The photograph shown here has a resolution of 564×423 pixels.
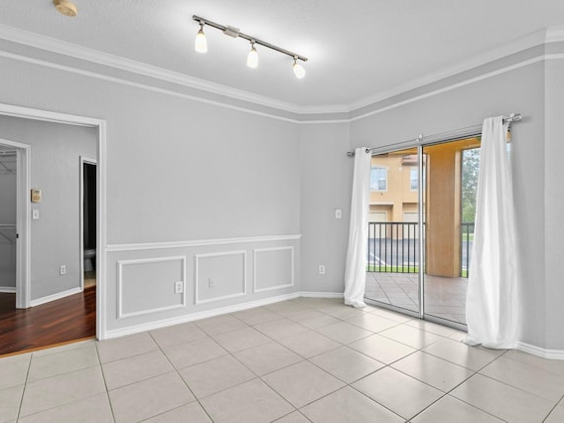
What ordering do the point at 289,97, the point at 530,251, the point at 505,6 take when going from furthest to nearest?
the point at 289,97 > the point at 530,251 > the point at 505,6

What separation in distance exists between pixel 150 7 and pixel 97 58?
1073 mm

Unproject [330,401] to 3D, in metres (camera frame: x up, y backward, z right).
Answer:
(-1.28, -2.06, 0.33)

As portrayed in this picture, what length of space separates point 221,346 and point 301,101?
3240mm

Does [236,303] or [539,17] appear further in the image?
[236,303]

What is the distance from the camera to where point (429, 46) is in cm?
283

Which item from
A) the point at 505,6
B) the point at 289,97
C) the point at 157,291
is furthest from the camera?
the point at 289,97

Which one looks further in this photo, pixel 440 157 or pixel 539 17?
pixel 440 157

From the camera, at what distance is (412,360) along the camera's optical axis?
8.51 feet

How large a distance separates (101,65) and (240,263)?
8.64ft

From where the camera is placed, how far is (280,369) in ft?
8.17

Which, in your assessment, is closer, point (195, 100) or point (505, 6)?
point (505, 6)

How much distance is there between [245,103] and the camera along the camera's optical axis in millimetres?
4057

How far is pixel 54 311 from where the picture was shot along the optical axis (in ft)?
13.1

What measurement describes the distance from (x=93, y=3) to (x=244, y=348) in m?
3.06

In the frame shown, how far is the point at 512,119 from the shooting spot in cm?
273

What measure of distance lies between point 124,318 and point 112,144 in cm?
178

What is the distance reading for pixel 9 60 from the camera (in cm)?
271

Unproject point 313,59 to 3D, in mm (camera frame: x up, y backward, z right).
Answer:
(1551, -3116, 321)

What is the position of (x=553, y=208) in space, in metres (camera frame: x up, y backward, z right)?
(0.03, -2.58, 2.35)

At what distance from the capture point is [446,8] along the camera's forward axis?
2.28 m

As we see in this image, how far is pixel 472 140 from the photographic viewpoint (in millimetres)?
3240

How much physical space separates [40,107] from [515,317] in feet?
15.4
